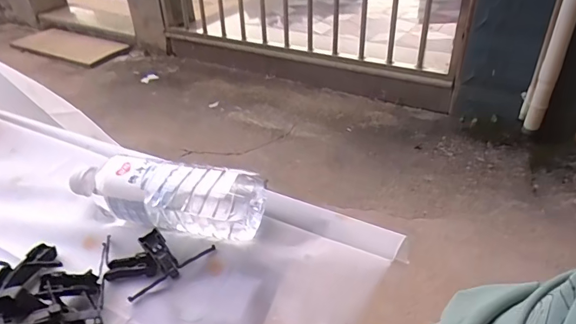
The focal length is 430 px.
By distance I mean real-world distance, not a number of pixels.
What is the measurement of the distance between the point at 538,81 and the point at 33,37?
2.551m

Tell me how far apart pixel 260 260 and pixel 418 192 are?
3.283ft

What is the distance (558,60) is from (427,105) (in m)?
0.497

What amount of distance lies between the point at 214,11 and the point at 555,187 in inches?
64.07

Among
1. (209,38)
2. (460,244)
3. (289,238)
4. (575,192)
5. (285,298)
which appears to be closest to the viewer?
(285,298)

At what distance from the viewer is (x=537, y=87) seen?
1294mm

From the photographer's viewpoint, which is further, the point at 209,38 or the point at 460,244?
the point at 209,38

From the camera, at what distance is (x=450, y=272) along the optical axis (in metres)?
1.012

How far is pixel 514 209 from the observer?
119.1 cm

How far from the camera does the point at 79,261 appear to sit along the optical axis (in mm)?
419

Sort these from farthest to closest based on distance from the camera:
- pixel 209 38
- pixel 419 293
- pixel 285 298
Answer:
pixel 209 38
pixel 419 293
pixel 285 298

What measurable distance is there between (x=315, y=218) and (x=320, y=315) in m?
0.106

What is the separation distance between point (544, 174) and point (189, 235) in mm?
1239

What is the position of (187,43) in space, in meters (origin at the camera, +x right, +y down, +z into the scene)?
(-0.519, -0.611, 2.222)

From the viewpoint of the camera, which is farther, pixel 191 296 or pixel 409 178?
pixel 409 178

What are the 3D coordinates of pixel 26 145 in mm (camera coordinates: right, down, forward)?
(-356, -23, 586)

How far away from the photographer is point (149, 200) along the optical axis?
0.413 meters

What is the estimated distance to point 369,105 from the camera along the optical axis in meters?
1.737

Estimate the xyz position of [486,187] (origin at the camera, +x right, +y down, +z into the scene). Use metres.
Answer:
(0.587, 0.077, 1.272)

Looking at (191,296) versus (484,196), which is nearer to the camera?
(191,296)

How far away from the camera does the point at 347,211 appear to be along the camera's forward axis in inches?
49.50

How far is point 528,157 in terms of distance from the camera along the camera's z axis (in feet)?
4.462

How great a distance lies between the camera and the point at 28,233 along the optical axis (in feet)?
1.462
